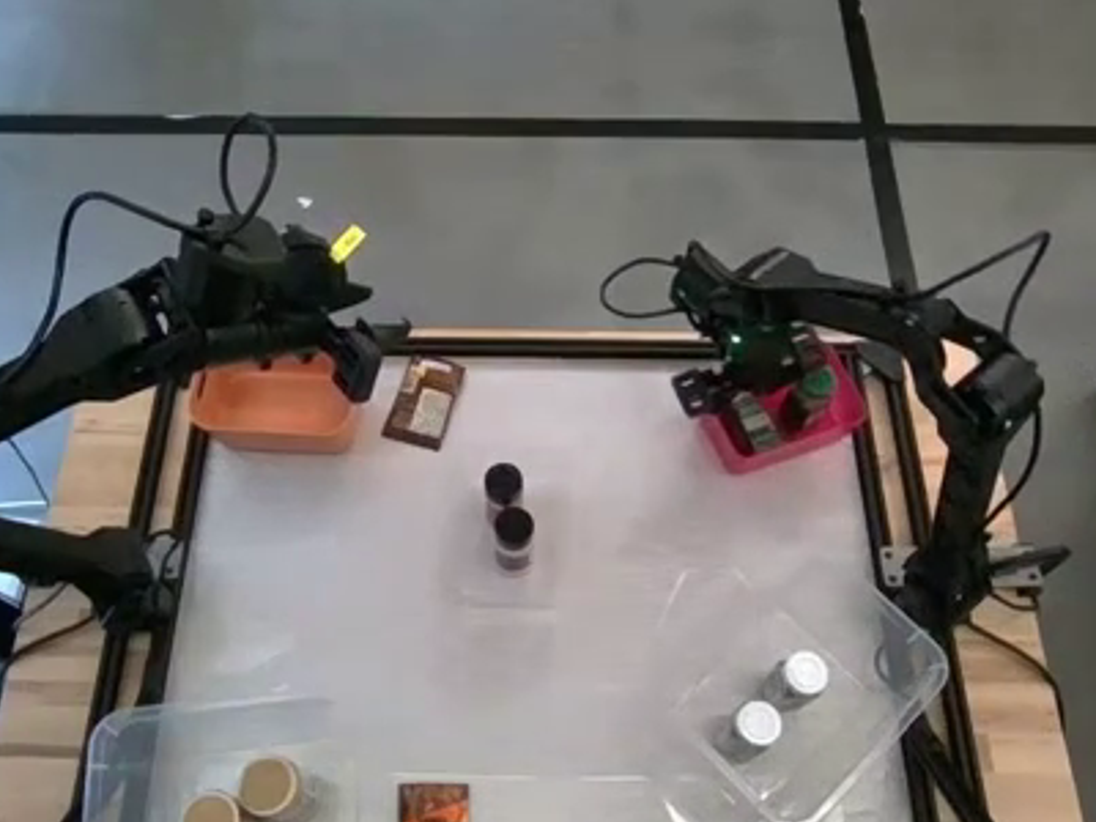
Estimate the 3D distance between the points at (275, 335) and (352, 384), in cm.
7.5
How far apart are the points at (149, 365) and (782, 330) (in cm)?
62.1
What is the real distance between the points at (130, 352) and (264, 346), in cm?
11.5
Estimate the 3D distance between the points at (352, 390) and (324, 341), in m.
0.06
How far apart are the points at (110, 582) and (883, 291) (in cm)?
80.4
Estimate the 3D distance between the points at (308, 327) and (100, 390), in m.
0.18
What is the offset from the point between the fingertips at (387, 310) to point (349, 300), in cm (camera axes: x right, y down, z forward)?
-3.7, -1.1, 0.0
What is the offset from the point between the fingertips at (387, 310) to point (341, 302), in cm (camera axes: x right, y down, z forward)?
-4.4, -0.7, -0.2
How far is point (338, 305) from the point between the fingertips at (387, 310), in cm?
4.8
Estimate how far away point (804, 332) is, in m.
1.04
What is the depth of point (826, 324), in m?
0.83
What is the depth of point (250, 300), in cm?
67.3
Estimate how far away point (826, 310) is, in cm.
82.0
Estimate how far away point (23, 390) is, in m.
0.65
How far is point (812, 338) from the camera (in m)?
1.03
